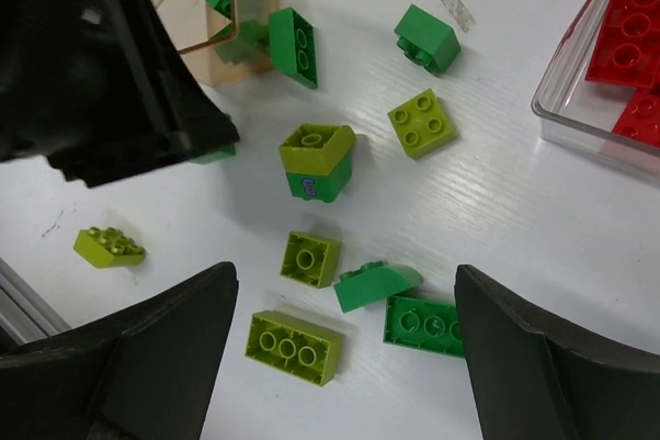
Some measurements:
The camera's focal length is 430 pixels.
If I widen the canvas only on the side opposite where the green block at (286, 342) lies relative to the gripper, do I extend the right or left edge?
right
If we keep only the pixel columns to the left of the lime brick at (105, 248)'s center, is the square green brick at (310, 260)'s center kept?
no
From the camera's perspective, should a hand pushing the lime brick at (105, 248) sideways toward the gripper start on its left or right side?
left
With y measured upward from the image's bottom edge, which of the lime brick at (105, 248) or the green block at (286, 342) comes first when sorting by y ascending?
the green block
